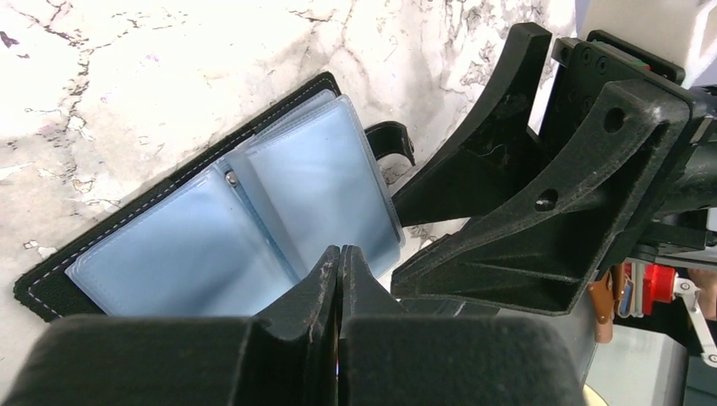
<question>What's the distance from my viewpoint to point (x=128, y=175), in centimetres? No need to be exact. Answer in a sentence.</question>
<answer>Along the camera's viewing axis, point (x=128, y=175) is 14 centimetres out.</answer>
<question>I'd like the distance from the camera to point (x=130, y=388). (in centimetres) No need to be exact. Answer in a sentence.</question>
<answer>Relative to the camera, point (x=130, y=388) sits at a depth of 3 centimetres.</answer>
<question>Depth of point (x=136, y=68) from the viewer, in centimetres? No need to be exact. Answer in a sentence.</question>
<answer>The z-distance from the camera to point (x=136, y=68) is 13 centimetres.</answer>
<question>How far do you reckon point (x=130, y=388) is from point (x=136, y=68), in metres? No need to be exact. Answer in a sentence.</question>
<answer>The 3D distance between point (x=130, y=388) and point (x=136, y=68) comes to 0.14 metres.</answer>
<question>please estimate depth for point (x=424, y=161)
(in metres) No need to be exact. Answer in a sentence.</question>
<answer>Relative to the camera, point (x=424, y=161) sits at a depth of 0.27 metres.</answer>
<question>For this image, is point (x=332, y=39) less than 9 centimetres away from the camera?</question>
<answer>No.</answer>
